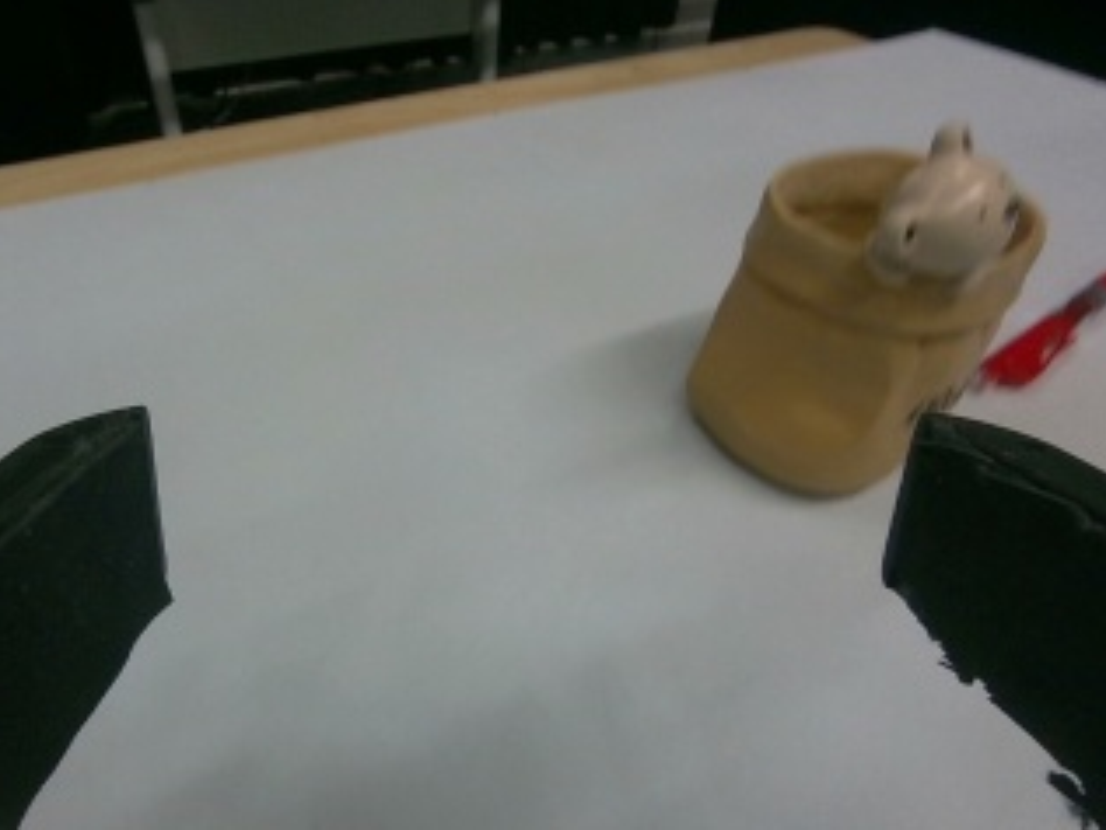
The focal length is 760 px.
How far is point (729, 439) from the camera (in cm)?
23.5
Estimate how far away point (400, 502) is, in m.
0.228
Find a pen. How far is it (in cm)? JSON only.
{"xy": [1069, 316], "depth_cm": 28.9}
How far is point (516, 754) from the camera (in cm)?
17.3
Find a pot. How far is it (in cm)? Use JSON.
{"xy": [845, 320], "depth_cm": 19.5}
